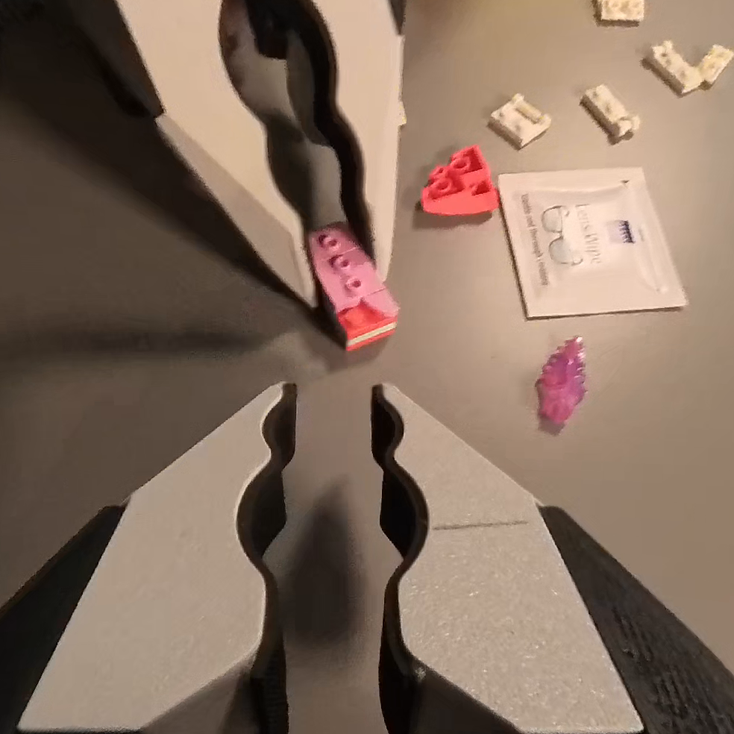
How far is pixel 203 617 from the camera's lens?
0.237ft

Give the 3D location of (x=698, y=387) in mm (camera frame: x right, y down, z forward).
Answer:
(97, 8, 184)

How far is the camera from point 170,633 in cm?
7.0

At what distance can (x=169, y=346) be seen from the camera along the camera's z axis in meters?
0.18

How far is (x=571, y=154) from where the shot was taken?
0.23 m

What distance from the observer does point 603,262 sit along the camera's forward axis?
0.660 ft

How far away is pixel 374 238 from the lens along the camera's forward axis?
0.18 meters

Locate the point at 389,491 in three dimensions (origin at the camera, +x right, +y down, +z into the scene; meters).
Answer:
(0.004, 0.023, 0.104)

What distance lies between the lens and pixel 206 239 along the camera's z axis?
20.1 centimetres

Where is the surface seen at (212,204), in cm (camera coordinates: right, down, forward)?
(-5.3, -5.3, 20.8)

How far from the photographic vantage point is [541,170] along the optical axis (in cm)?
22.4

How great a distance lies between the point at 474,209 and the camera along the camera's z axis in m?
0.21
